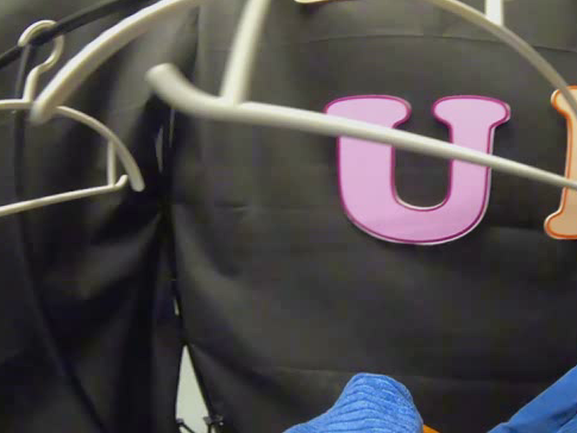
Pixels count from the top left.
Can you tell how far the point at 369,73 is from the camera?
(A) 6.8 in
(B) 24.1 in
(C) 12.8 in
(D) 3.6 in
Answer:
B
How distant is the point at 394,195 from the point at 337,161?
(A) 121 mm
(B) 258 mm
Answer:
A
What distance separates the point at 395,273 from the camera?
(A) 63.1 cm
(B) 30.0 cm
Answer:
A
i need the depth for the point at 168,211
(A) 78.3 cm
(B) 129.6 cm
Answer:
A
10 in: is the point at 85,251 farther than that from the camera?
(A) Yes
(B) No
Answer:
A
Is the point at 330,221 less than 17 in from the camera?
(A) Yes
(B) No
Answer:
B
